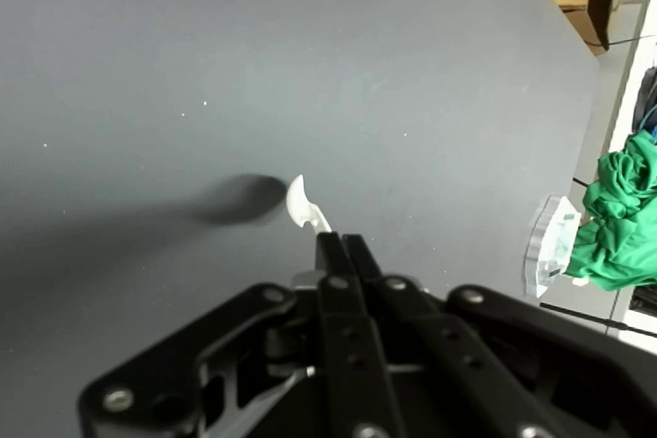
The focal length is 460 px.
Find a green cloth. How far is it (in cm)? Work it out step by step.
Location: (623, 216)
Edges: (613, 152), (613, 290)
Span in pixels = 290 − 152 = 138 px
Physical span ≈ 46.3 cm
Depth = focal length × physical span / span in pixels = 460 × 46.3 / 138 = 154.3 cm
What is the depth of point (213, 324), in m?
0.108
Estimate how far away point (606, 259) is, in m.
1.516
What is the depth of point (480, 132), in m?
0.538
